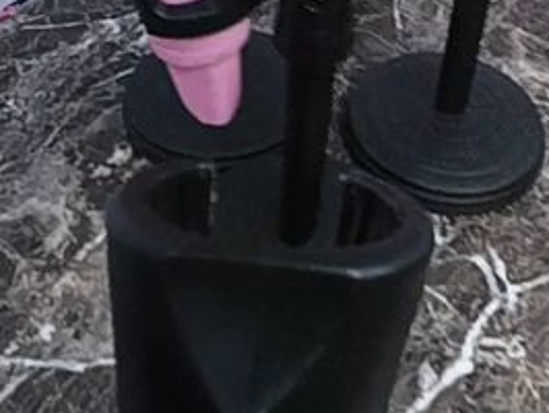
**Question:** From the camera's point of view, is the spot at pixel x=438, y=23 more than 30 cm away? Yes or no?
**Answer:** yes

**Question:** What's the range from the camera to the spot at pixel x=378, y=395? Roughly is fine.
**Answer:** about 8 cm

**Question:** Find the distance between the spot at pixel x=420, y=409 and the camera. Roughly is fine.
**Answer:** about 28 cm

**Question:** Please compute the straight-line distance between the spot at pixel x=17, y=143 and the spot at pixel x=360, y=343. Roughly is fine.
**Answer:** about 34 cm

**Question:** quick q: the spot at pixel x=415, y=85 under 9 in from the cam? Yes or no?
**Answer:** no

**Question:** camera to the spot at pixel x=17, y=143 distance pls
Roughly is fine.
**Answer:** about 38 cm

